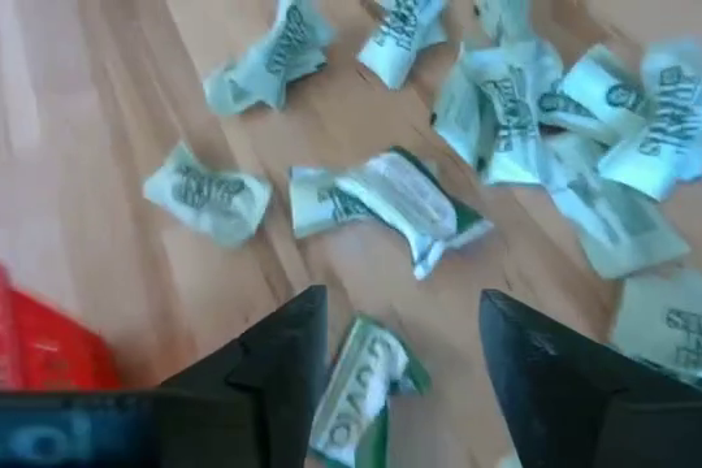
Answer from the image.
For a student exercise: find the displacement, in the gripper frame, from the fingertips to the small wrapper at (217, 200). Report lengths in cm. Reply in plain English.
It's 7.8 cm to the left, 0.8 cm up and 8.2 cm forward.
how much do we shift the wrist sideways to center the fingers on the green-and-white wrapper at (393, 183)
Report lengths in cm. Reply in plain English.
Close to 0.2 cm to the left.
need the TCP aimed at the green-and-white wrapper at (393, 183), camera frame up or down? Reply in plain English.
Up in the wrist-cam view.
